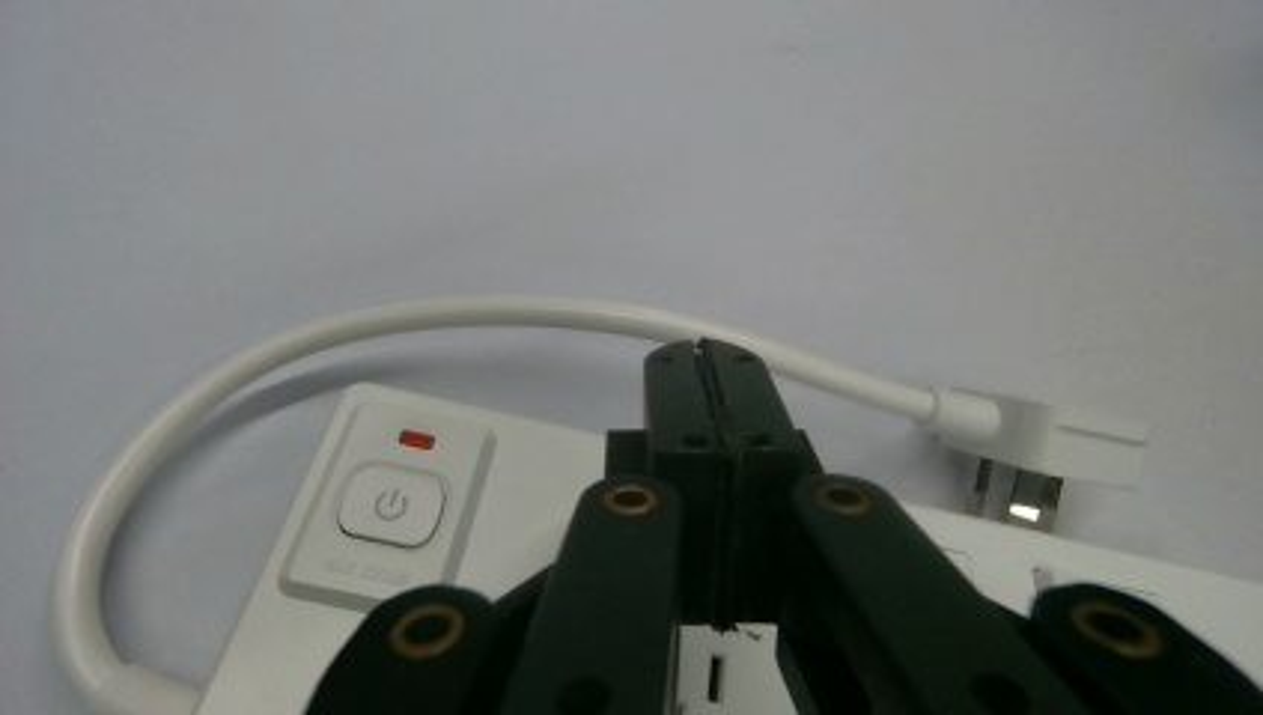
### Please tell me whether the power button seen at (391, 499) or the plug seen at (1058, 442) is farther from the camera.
the plug

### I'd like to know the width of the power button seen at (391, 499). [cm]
1.8 cm

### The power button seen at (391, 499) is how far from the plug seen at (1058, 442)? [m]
0.143 m

